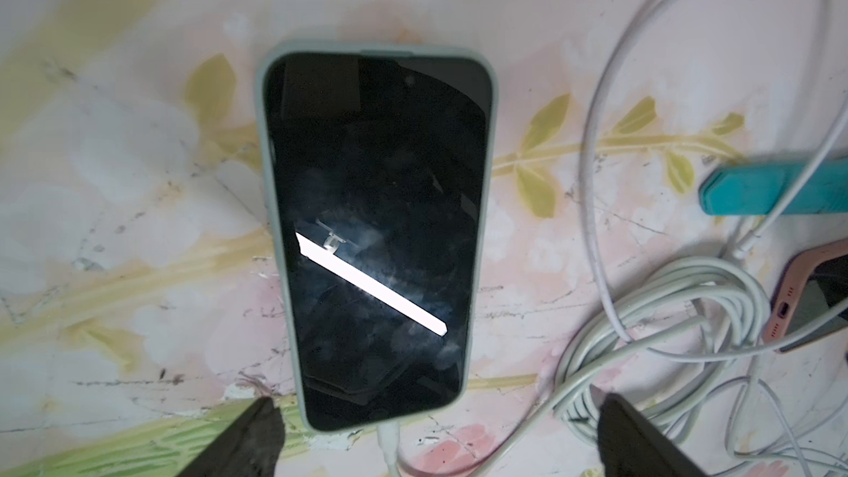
> What length does the phone at (375, 118) have? (Unit: inches) Reply in plain English.
It comes to about 5.7 in.
> Any idea how far the phone at (375, 118) is from the pale green case at (295, 45)? (Unit: inches) Reply in plain English.
Close to 1.1 in.
> Ignore everything else; how wide is the phone at (375, 118)? (Unit: inches) Reply in plain English.
Best guess: 2.9 in.
